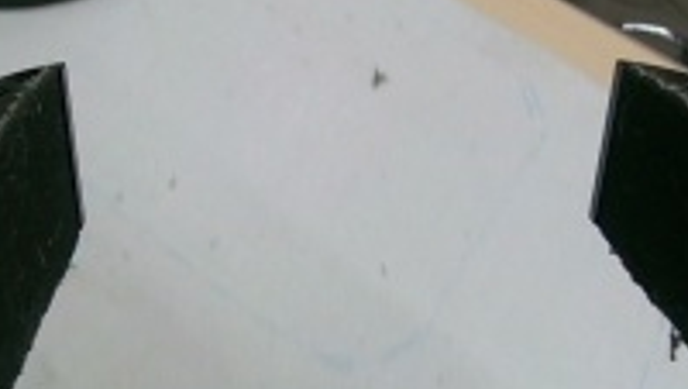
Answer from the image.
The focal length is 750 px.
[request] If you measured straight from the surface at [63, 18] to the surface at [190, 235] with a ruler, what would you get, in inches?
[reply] 4.7 in
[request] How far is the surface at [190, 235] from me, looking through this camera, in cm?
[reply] 25.9 cm
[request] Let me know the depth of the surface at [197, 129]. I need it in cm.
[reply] 28.7 cm
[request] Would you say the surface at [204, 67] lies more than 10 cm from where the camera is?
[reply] yes
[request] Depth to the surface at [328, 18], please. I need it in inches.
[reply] 13.5 in
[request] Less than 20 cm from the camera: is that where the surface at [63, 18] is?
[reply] no
